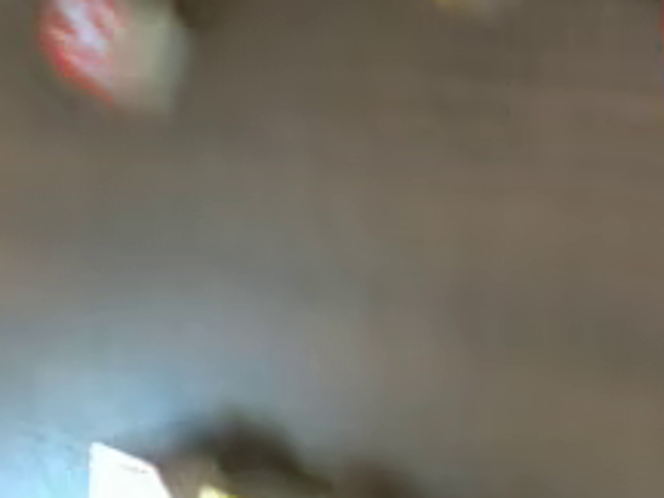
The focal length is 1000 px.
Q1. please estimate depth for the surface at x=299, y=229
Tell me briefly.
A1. From the viewpoint of this photo, the surface at x=299, y=229 is 31.4 centimetres away.

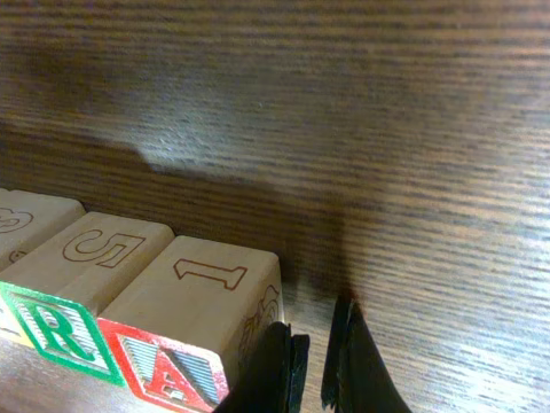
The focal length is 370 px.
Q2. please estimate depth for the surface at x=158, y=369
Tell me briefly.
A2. From the viewpoint of this photo, the surface at x=158, y=369 is 8.3 centimetres away.

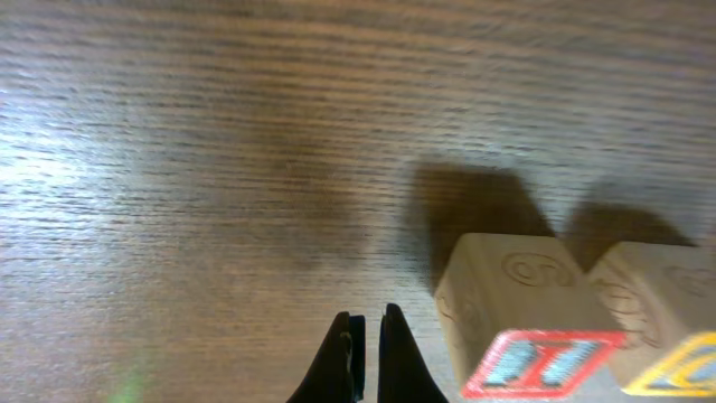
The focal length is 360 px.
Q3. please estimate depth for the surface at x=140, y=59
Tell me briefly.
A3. From the viewpoint of this photo, the surface at x=140, y=59 is 6.7 centimetres away.

